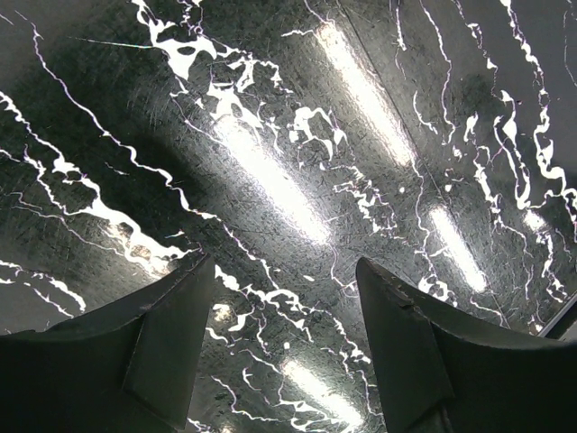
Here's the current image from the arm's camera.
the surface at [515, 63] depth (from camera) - 29.0 cm
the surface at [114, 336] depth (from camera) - 6.6 cm
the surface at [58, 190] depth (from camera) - 19.3 cm
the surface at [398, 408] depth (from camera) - 9.9 cm
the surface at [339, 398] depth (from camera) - 32.1 cm
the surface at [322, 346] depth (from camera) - 29.6 cm
